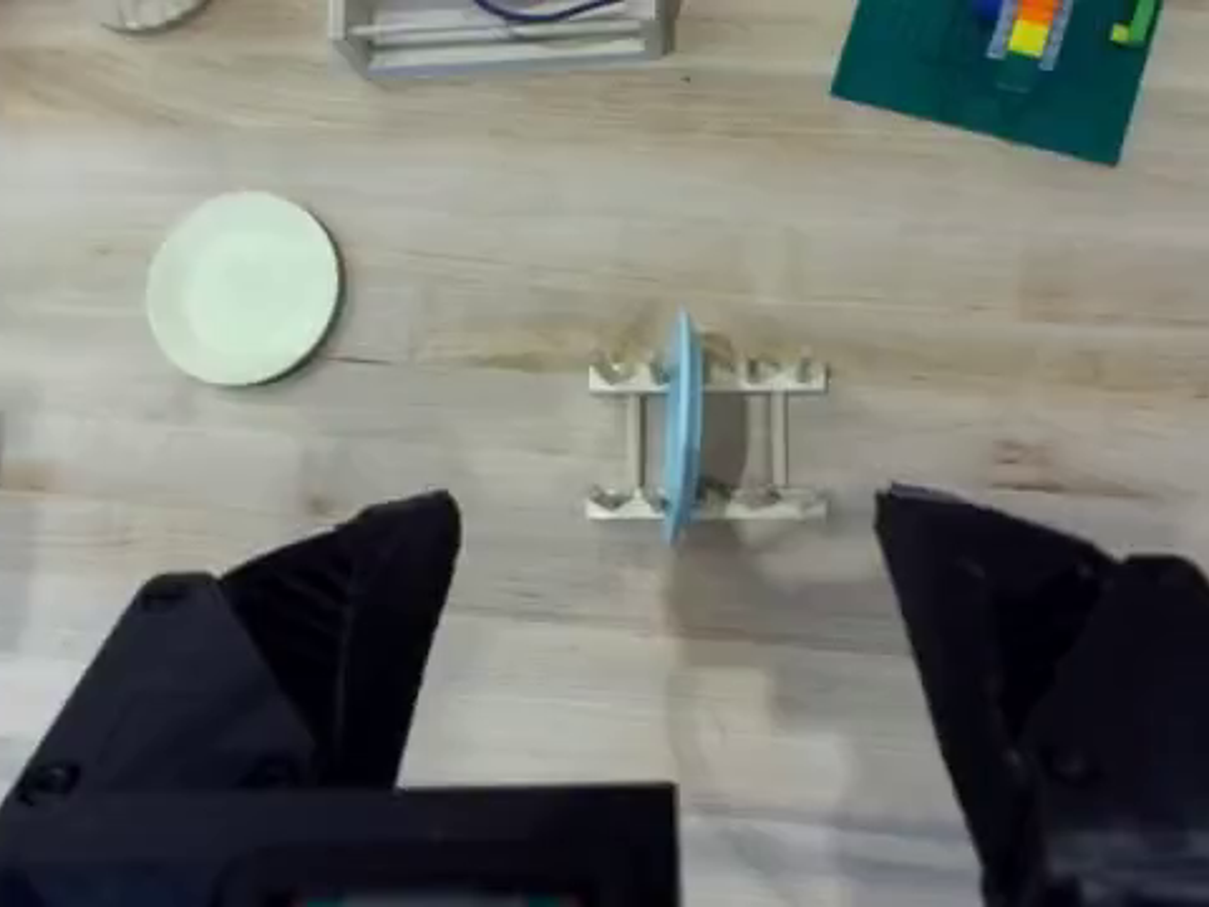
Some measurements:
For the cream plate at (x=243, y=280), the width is 12 cm.
